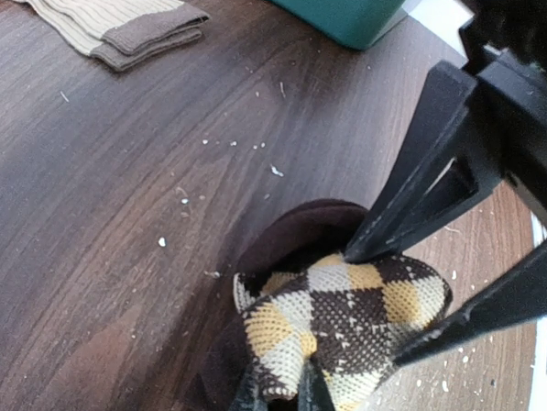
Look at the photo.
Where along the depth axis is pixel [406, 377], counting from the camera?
12.6 centimeters

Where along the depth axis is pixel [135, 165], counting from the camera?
13.1 centimeters

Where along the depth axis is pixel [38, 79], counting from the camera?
13.2 centimeters

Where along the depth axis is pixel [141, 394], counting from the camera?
9.2 centimeters

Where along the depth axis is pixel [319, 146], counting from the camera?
17.2 centimeters

